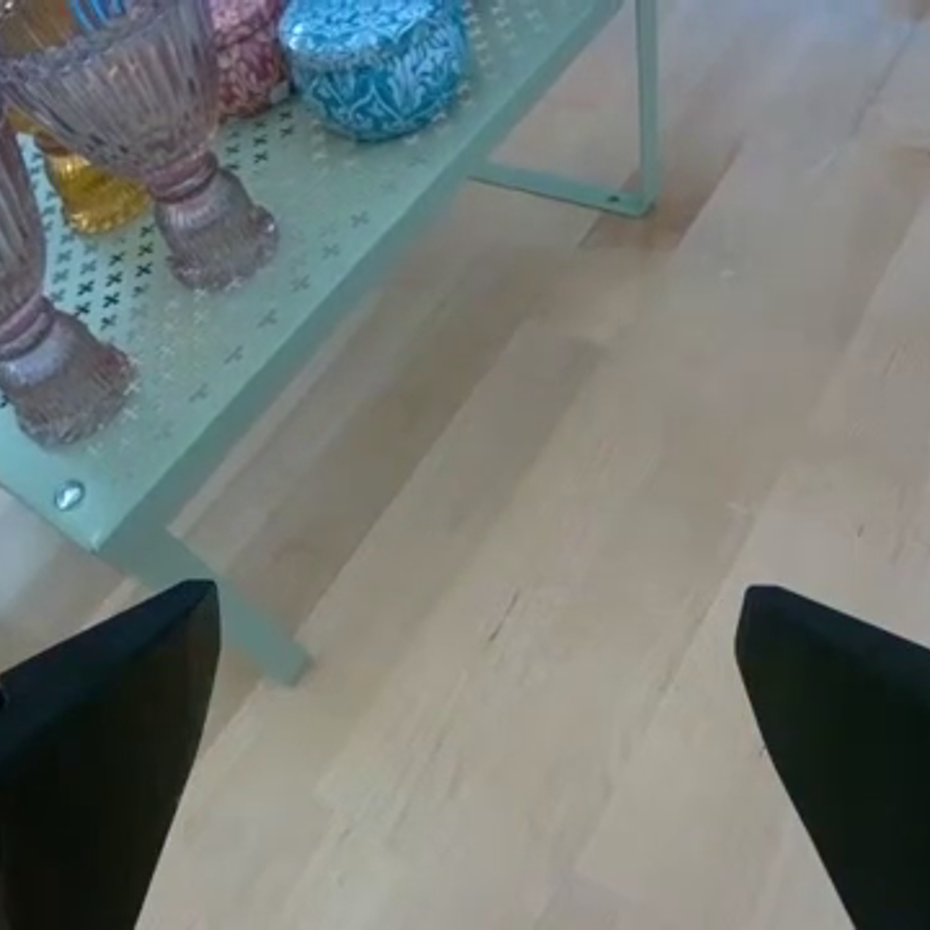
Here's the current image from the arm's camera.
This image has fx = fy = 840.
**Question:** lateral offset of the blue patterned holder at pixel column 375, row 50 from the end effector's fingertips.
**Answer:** Left: 0.7 in

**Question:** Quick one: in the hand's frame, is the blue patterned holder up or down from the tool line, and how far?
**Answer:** Up: 3.6 in

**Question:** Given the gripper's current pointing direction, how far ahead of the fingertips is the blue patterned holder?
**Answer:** Around 7.9 in

